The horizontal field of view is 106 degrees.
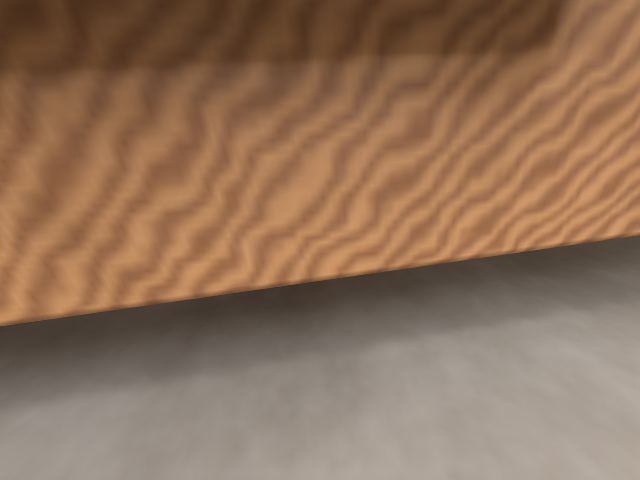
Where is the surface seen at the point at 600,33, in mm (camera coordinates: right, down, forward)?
(273, -201, 235)

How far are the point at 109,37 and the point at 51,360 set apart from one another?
710 millimetres

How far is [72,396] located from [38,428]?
0.05 m

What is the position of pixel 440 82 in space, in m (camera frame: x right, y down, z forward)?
(0.116, -0.151, 0.232)

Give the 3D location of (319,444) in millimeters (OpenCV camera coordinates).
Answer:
(-1, 307, 364)

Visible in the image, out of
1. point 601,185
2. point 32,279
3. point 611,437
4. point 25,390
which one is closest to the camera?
point 32,279

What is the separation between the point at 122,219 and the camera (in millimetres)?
240

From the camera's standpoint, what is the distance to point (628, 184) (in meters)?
0.31

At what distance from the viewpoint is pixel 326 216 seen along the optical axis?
0.27 m

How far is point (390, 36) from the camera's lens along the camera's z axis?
211mm

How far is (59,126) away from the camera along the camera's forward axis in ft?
0.67

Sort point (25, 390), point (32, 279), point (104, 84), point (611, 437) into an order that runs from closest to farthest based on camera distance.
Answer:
point (104, 84) → point (32, 279) → point (611, 437) → point (25, 390)

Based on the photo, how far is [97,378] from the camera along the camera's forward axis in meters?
0.49

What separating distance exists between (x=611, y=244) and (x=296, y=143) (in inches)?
47.01

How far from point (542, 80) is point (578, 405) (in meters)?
0.49

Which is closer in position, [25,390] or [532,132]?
[532,132]

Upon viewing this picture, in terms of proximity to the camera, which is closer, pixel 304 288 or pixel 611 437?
pixel 611 437

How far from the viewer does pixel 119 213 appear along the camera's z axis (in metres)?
0.24

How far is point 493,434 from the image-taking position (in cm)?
36.0

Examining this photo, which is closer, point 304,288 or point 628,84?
point 628,84

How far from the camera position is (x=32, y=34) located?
0.586 ft

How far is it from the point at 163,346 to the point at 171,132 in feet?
1.75

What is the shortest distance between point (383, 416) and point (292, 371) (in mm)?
181
